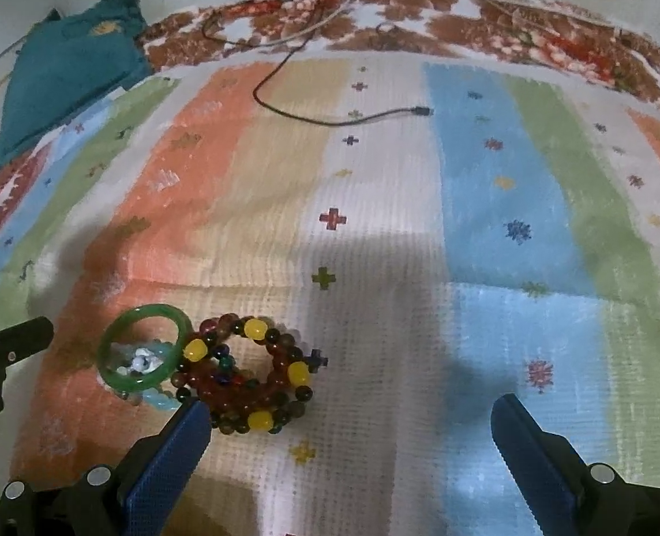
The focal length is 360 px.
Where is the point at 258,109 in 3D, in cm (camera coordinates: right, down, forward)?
(-8.6, -18.9, 38.7)

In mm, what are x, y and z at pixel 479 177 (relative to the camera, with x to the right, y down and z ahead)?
(127, -81, 283)

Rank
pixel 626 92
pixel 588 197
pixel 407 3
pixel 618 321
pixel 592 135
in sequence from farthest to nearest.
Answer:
1. pixel 407 3
2. pixel 626 92
3. pixel 592 135
4. pixel 588 197
5. pixel 618 321

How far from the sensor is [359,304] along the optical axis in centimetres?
22.1

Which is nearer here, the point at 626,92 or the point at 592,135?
the point at 592,135

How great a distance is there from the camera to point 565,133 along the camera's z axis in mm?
330

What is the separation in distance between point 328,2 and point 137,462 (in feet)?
2.687

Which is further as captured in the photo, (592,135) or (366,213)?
(592,135)

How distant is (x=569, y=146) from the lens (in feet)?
1.031

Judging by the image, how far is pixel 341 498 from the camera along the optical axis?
0.513 ft

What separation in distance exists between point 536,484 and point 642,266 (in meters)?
0.264

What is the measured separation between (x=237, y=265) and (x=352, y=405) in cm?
13.0

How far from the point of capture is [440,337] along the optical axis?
19.8 cm

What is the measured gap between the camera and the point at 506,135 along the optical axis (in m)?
0.322

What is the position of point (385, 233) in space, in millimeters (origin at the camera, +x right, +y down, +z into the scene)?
(39, -25, 253)

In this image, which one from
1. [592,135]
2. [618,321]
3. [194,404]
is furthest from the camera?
[592,135]

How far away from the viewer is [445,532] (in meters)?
0.137

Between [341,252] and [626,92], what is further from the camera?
[626,92]

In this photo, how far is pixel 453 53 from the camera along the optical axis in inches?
18.32

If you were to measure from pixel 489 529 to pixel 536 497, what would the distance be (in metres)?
0.107

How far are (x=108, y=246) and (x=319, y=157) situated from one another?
0.213m

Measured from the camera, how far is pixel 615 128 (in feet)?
1.124

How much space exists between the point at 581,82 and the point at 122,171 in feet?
2.252
